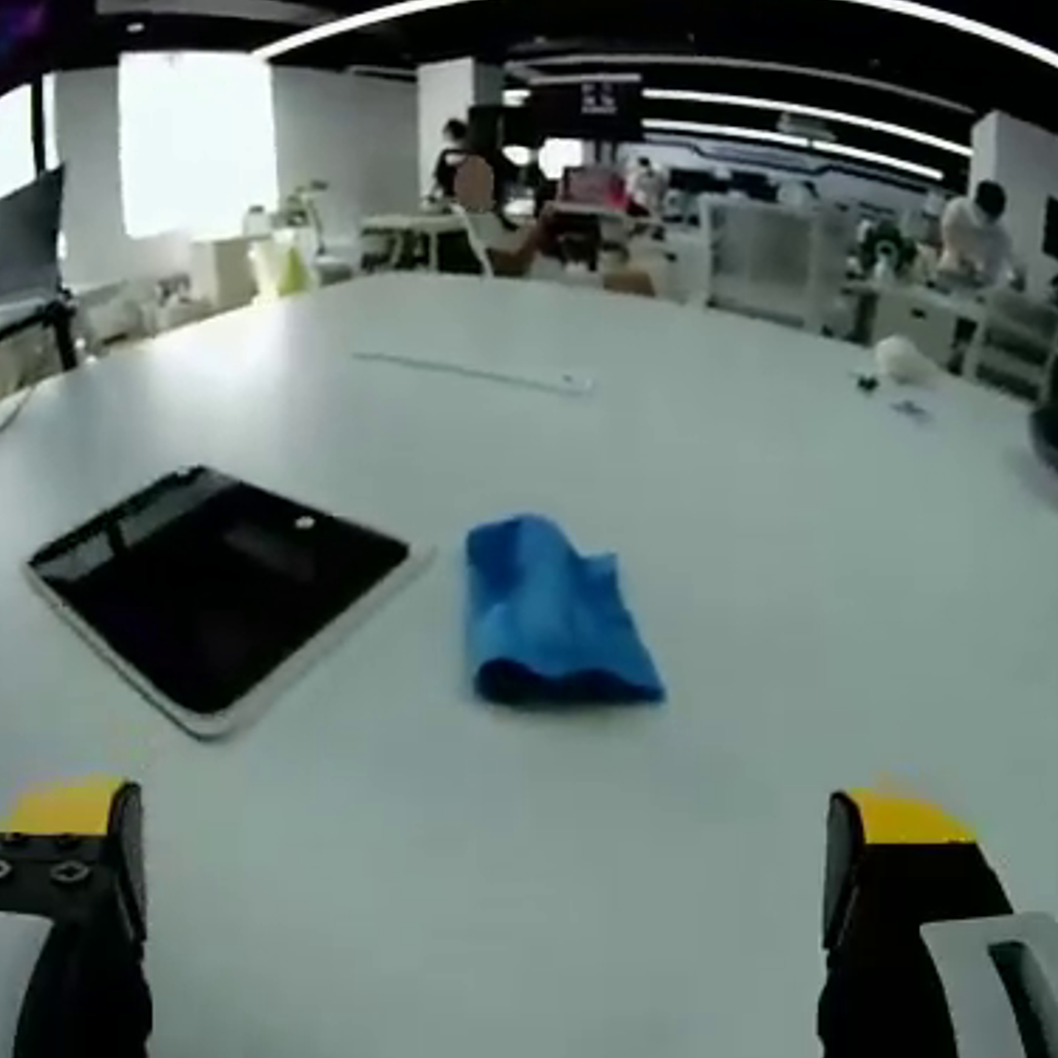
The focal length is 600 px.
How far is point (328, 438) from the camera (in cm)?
48.1
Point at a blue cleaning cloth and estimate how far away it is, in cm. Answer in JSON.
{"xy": [551, 630], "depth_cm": 24.6}
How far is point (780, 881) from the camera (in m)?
0.162
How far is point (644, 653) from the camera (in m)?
0.255
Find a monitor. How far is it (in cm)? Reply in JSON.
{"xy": [23, 218], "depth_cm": 77.2}
